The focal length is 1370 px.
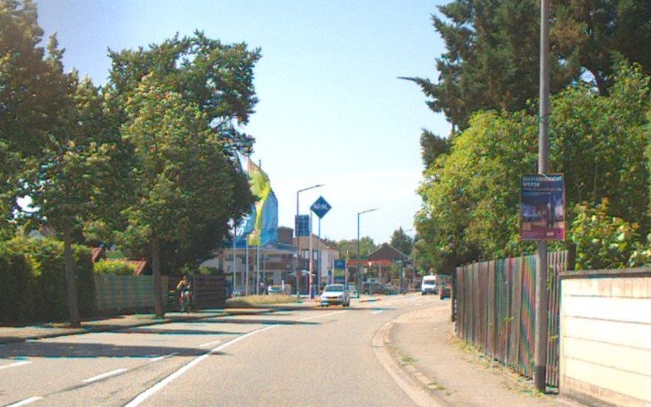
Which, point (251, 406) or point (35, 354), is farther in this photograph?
point (35, 354)

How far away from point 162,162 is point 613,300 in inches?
1580

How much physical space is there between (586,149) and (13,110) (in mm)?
13148

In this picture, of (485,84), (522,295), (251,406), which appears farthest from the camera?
(485,84)

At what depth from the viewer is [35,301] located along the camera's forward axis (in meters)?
46.3

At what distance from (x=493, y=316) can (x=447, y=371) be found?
3775 millimetres

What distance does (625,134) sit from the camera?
23006mm

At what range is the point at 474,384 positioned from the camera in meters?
20.1

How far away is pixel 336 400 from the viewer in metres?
18.2

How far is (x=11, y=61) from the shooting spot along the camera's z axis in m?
29.0

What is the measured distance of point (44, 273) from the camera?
4722 cm

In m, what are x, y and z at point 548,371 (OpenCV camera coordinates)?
(3.22, 2.32, 19.79)

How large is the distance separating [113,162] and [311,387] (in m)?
22.5

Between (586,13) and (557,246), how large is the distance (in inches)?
684

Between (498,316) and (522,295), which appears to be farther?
(498,316)

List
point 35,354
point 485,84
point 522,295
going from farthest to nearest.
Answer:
point 485,84 > point 35,354 > point 522,295

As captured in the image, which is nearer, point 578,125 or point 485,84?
point 578,125

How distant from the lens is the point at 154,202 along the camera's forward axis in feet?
173

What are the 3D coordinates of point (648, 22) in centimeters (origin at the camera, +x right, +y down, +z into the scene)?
(880, -469, 3786)

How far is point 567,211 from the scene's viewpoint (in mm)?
22845

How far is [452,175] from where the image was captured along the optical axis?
1345 inches

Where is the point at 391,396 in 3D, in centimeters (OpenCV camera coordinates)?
(92, 257, 1901)

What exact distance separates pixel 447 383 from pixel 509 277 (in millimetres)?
4795
